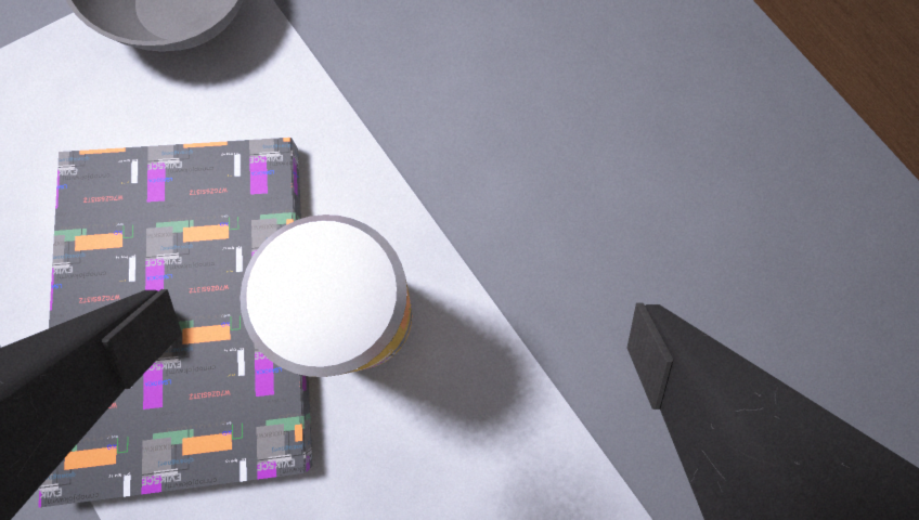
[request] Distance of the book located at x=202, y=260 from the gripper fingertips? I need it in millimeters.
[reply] about 232 millimeters
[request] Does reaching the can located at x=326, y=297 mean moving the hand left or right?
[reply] left
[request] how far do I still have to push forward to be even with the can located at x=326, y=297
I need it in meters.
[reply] about 0.068 meters
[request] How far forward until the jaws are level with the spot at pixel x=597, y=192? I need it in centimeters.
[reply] about 23.9 centimeters
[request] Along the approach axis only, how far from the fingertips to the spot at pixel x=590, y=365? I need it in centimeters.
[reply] about 16.2 centimeters
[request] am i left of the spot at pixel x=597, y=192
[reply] yes
